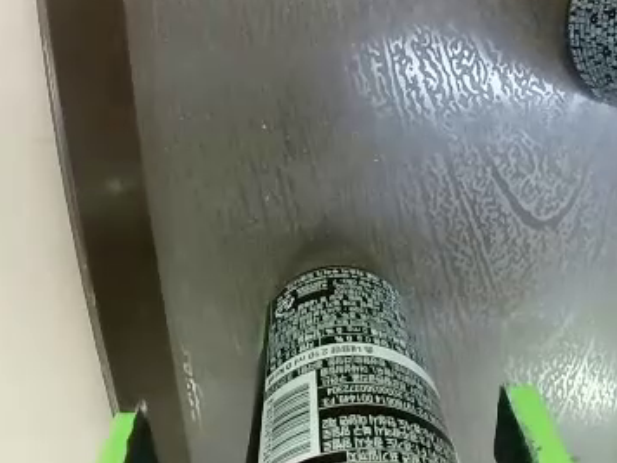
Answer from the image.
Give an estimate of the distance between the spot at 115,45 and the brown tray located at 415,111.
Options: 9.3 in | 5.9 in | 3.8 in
3.8 in
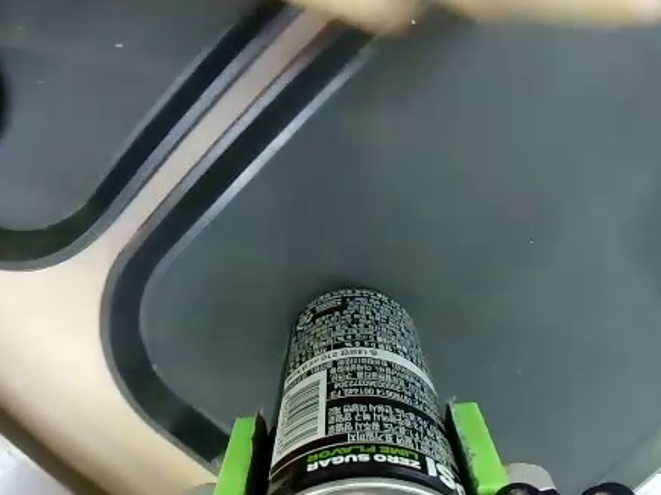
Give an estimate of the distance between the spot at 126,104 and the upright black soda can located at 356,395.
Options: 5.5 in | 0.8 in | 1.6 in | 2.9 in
5.5 in
